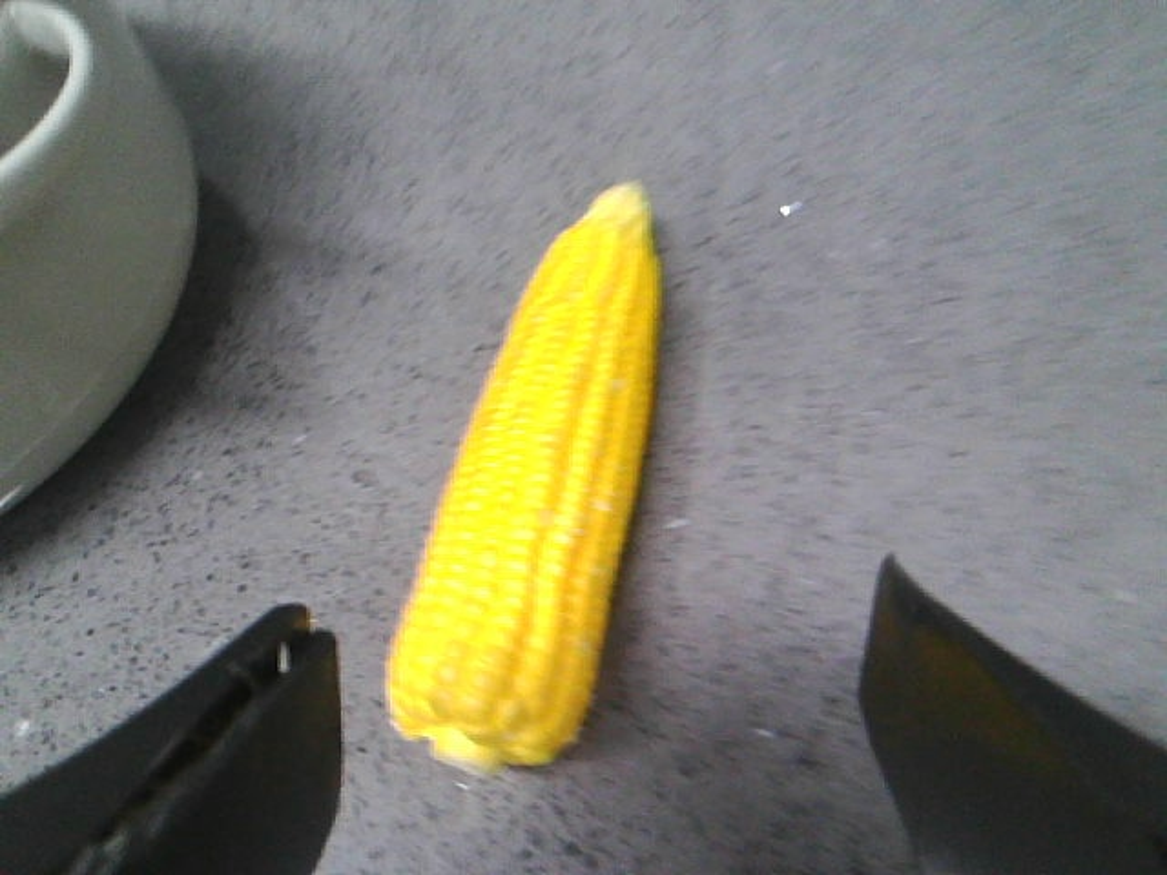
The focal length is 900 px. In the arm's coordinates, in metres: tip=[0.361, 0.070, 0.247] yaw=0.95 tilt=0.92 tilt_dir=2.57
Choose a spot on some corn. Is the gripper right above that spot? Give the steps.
Corn: at (496, 648)
Where the gripper would land: (637, 816)
Error right in the picture ≈ -0.028 m
Error up in the picture ≈ 0.028 m
Picture right, in the arm's axes = (cos(yaw), sin(yaw)) = (cos(0.95), sin(0.95)) = (0.582, 0.813)
Picture up, in the arm's axes = (-sin(yaw), cos(yaw)) = (-0.813, 0.582)
Move = error right × picture right + error up × picture up = -0.028 × (0.582, 0.813) + 0.028 × (-0.813, 0.582) = (-0.039, -0.006) m
Target = tip + move = (0.361, 0.070) + (-0.039, -0.006) = (0.322, 0.064) m
Length of the move = √((-0.039)² + (-0.006)²) = 0.039 m
Lined up (within 0.02 m)? 0.039 ≥ 0.02, so no
